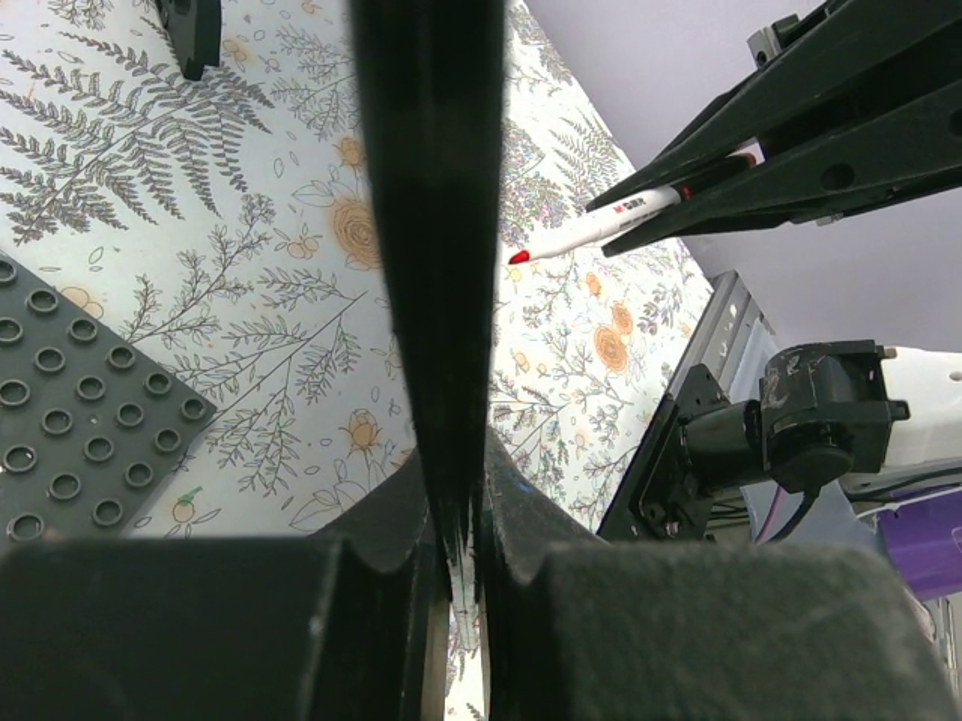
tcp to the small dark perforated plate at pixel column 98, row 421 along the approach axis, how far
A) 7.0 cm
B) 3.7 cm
B) 3.7 cm
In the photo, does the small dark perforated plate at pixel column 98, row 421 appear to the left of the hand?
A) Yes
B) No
A) Yes
